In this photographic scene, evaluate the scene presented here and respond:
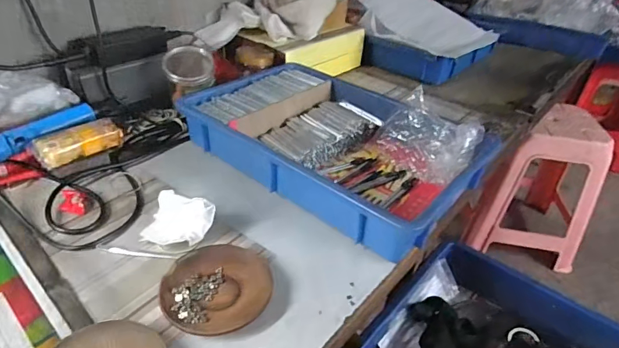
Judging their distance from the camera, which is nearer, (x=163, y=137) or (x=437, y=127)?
(x=437, y=127)

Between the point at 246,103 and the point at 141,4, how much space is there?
0.318 m

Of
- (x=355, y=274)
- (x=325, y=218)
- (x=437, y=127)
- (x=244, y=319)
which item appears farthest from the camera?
(x=437, y=127)

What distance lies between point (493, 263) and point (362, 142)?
29.3 cm

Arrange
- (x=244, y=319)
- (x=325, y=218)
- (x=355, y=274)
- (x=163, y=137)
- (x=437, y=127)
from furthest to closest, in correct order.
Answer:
(x=163, y=137)
(x=437, y=127)
(x=325, y=218)
(x=355, y=274)
(x=244, y=319)

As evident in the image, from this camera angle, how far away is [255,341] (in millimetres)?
399

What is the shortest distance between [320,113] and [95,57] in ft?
1.244

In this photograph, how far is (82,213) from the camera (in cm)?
52.6

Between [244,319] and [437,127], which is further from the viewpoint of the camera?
[437,127]

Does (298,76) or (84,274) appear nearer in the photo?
(84,274)

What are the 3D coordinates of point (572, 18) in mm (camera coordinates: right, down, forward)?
(853, -502, 1307)

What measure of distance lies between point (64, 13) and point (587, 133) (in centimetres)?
139.3

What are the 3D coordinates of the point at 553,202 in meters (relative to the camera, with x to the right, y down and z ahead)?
(1.007, 0.119, 1.664)

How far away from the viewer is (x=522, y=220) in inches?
69.82

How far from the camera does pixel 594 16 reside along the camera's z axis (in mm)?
1272

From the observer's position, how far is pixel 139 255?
1.563 ft

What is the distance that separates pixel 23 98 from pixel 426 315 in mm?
666

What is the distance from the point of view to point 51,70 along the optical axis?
69.0 centimetres

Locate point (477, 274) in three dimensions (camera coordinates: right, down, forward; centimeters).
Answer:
(28.0, 16.8, 67.4)

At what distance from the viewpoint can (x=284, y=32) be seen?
2.841 feet

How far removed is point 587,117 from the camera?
1.300 meters

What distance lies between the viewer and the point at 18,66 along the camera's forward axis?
614mm

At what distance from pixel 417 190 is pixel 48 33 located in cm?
62.9
